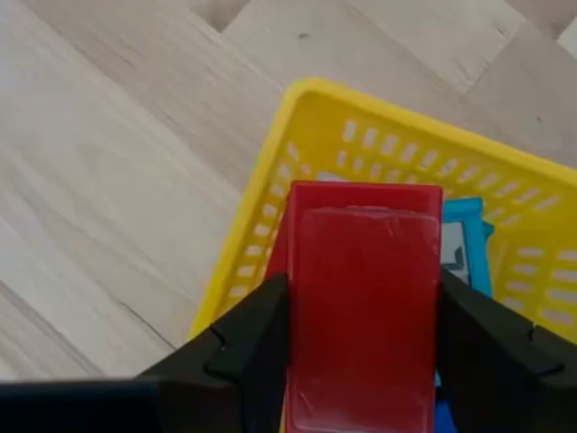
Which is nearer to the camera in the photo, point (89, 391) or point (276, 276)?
point (89, 391)

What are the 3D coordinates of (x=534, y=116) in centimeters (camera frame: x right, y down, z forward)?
(10.7, -4.4, 17.7)

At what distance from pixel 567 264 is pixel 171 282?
0.493ft

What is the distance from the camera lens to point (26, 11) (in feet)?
0.64

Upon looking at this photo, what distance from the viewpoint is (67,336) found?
18.5 centimetres

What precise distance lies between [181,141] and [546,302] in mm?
155

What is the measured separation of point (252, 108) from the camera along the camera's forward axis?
0.19 meters

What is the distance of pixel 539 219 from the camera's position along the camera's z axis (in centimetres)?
14.4

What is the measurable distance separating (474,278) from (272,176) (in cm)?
7.7

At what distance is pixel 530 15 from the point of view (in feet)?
0.59

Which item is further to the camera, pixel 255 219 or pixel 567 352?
pixel 255 219

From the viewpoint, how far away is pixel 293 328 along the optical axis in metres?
0.10

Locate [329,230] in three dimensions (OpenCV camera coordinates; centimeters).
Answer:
(0.9, 0.3, 9.5)

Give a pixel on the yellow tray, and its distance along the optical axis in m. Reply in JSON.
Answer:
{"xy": [561, 269], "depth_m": 0.135}

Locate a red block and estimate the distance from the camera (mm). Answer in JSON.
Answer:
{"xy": [362, 312], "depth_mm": 93}

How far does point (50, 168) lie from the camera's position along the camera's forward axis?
19.0cm

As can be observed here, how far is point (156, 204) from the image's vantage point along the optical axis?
18.6 centimetres

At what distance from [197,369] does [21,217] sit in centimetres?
16.4
